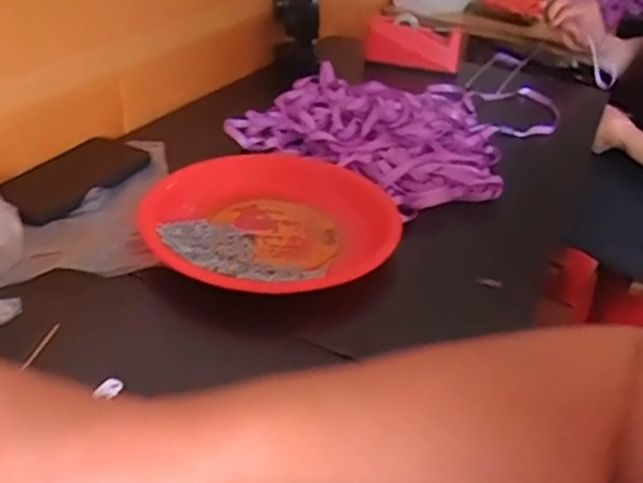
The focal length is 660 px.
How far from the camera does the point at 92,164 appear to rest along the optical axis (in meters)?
0.73

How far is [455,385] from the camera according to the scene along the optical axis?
12.12 inches

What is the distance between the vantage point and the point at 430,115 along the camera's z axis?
834 millimetres

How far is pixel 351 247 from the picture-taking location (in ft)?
1.91

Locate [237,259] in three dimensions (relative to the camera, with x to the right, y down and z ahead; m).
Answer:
(-0.072, 0.016, 0.566)

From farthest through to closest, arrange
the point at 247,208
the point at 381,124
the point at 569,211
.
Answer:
the point at 569,211, the point at 381,124, the point at 247,208

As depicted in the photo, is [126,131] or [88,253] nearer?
[88,253]

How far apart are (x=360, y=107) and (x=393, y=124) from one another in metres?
0.06

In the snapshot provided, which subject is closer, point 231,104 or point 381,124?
point 381,124

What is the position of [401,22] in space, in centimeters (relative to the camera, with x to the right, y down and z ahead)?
(12.4, -34.1, 103.6)

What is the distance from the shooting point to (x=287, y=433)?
0.880 feet

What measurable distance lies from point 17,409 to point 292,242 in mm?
380

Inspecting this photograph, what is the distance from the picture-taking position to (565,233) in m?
1.15

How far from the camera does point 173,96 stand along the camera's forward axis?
0.83m

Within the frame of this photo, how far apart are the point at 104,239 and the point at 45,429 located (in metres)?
0.35

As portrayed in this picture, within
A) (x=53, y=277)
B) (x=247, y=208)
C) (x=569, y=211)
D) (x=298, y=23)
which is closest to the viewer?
(x=53, y=277)

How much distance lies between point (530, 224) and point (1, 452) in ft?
3.61

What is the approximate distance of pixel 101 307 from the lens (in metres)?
0.55

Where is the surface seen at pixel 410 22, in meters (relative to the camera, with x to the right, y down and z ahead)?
(0.138, -0.340, 1.033)

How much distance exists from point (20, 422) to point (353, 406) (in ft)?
0.43

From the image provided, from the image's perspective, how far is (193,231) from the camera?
0.58m

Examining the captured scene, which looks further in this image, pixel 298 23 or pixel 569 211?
pixel 569 211

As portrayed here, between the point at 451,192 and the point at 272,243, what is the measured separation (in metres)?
0.20
